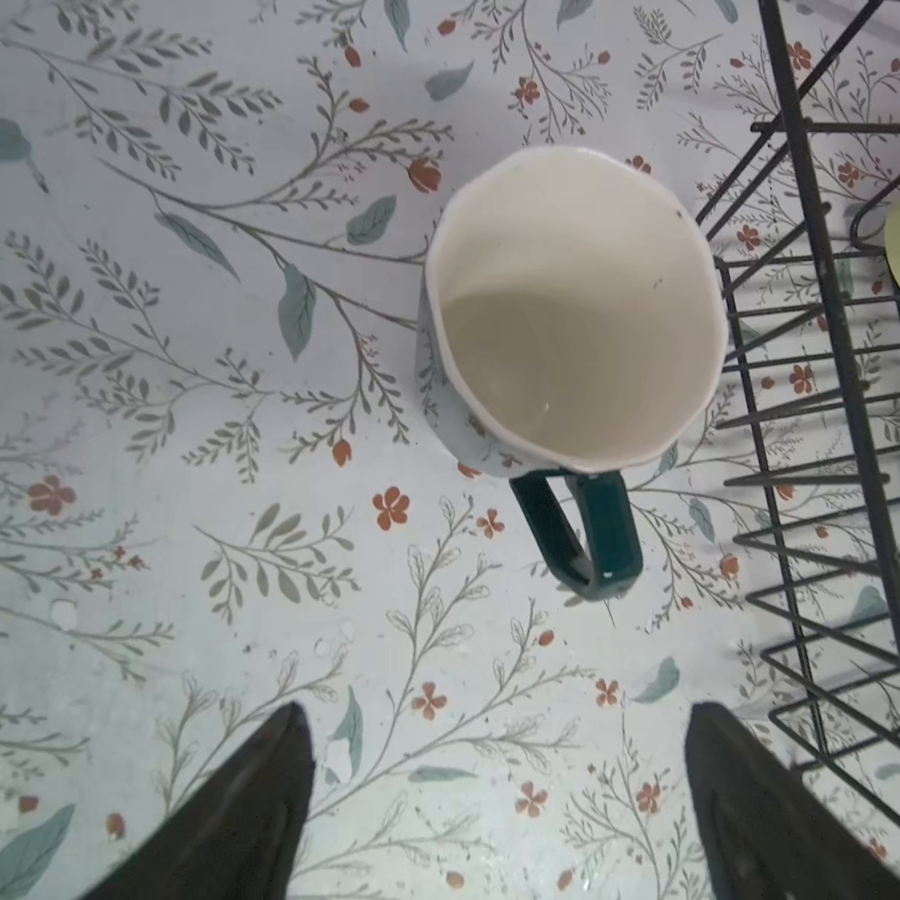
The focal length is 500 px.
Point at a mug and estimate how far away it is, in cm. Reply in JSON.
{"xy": [550, 229], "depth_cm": 15.3}
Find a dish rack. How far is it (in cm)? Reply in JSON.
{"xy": [860, 466], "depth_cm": 14.2}
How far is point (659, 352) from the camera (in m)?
0.155
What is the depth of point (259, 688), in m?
0.203
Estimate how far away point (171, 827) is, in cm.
6.1
